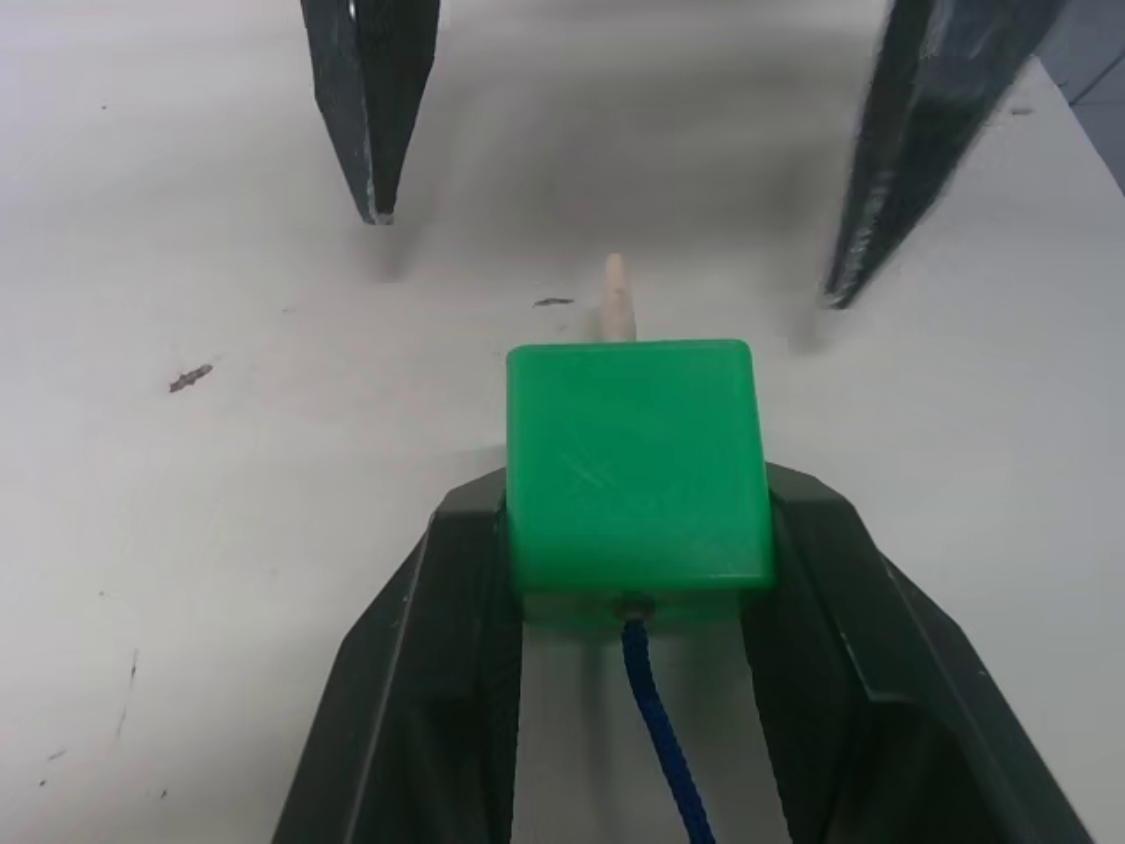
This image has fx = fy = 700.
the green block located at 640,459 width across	0.028 m
